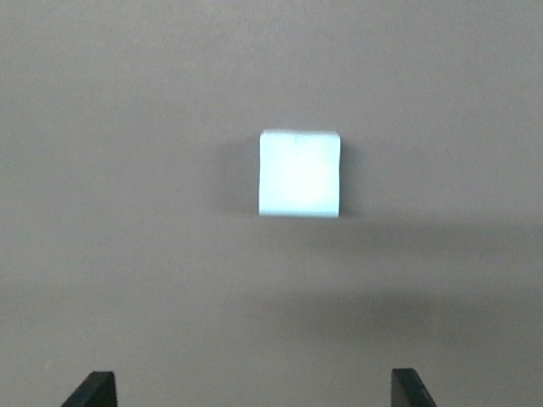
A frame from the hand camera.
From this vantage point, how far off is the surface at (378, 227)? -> Approx. 41.2cm
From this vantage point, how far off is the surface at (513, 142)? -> Approx. 38.9cm
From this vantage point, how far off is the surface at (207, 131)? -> Approx. 40.7cm
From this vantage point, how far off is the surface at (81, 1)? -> Approx. 39.4cm
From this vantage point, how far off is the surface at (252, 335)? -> Approx. 44.3cm
